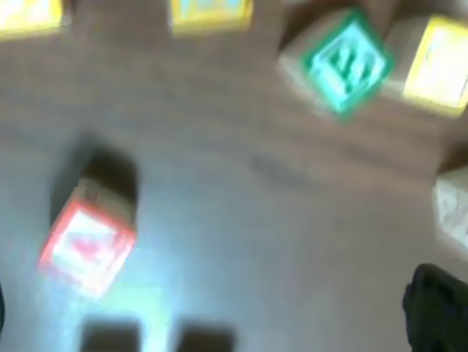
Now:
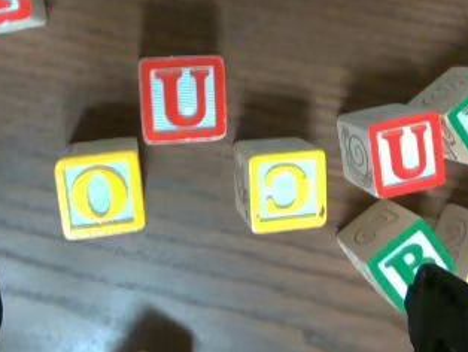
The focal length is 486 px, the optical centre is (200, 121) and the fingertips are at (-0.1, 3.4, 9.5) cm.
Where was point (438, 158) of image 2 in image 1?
out of view
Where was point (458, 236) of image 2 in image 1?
[402, 45]
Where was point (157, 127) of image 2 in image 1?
out of view
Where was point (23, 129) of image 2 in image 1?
out of view
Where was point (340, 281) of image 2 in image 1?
[285, 104]
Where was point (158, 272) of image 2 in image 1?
[91, 91]
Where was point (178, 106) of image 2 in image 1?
out of view
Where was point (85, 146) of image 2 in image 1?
out of view
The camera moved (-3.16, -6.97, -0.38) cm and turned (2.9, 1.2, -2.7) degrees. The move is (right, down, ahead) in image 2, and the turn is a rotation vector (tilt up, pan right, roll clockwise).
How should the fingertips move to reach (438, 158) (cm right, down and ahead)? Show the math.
Match in image 1: out of view, so can't triangulate
Depth ≈ 19.2 cm
Right of the camera = (x − centre x) × depth / focal length = (438 − 200) × 19.2 / 486 = 9.4 cm
Down from the camera = (y − centre y) × depth / focal length = (158 − 121) × 19.2 / 486 = 1.5 cm
Offset = (right, down, depth) − fingertips = (9.4, 1.5, 19.2) − (-0.1, 3.4, 9.5) = (9.5, -1.9, 9.7) cm
Between the fingers? no
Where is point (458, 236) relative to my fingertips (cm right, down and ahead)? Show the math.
Match in image 1: (402, 45)
Lens distortion: small
Without the rotation = (402, 45) rotated by (-2.9, -1.2, 2.7) degrees = (392, 80)
Shift in y = 80 − 236 = -156 px
Pixels from centre = 80 − 121 = -41 px
Depth = (focal length × move down − pixels from centre × move ahead) / shift = (486 × (-6.97) − (-41) × (-0.38)) / (-156) = (-3387.42 − 15.58) / (-156) = -3403 / (-156) = 21.8 cm
Right of the camera = (x − centre x) × depth / focal length = (458 − 200) × 21.8 / 486 = 11.6 cm
Down from the camera = (y − centre y) × depth / focal length = (236 − 121) × 21.8 / 486 = 5.2 cm
Offset = (right, down, depth) − fingertips = (11.6, 5.2, 21.8) − (-0.1, 3.4, 9.5) = (11.7, 1.8, 12.3) cm
Between the fingers? no
